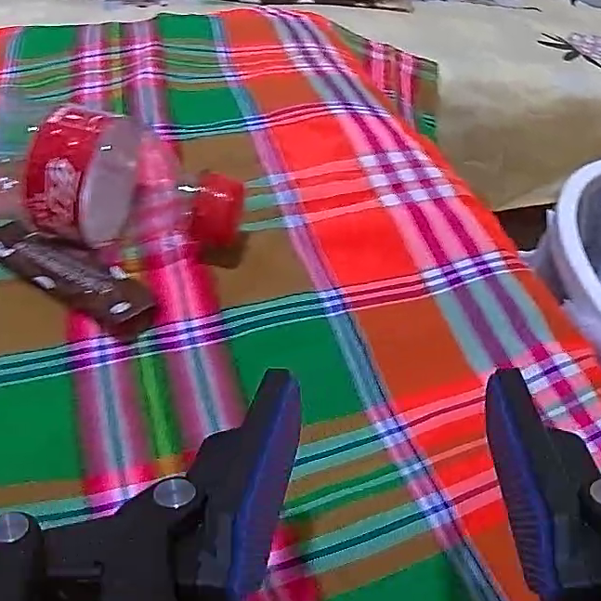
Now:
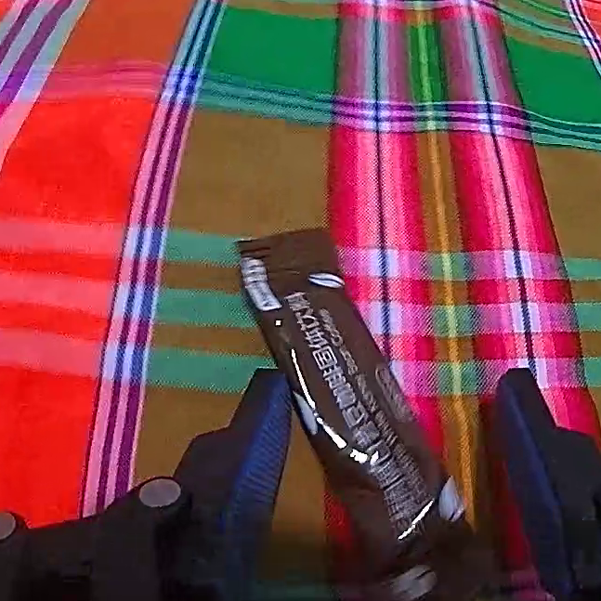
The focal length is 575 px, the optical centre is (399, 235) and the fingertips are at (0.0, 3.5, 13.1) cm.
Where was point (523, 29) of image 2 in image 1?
[183, 82]
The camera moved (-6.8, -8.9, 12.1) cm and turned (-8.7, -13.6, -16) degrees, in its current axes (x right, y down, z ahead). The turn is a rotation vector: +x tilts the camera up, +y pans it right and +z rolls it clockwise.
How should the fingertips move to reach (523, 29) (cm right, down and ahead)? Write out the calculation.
Match in image 1: (183, 82)
Lens distortion: too large to triangulate
Depth by eye ≈ 21.3 cm
Right of the camera ≈ 4.9 cm
Down from the camera ≈ -8.2 cm
Offset = (right, down, depth) - fingertips = (4.9, -8.2, 21.3) - (0.0, 3.5, 13.1) = (4.9, -11.7, 8.2) cm
If I closed now, would that point be between the fingertips? no
